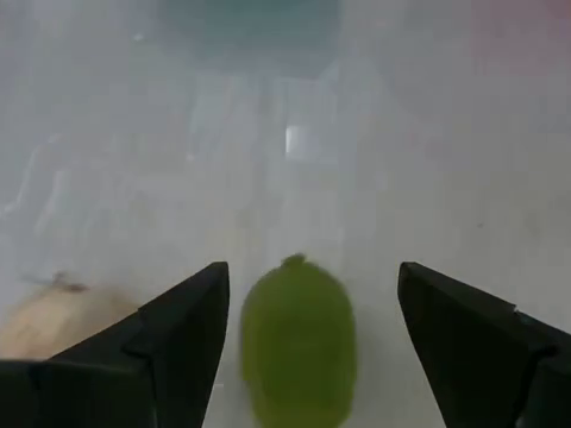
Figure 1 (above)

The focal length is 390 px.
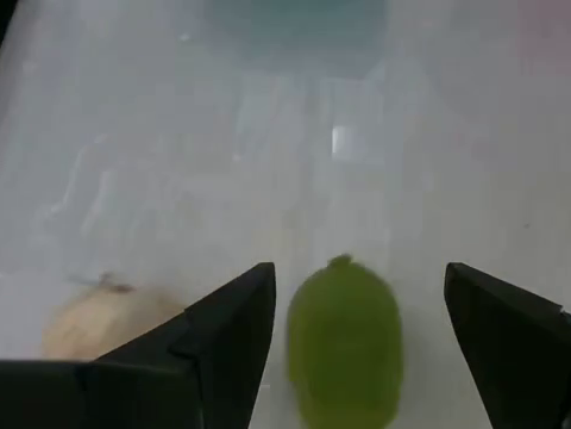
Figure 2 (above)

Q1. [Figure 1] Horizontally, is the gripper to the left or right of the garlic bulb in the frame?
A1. Right.

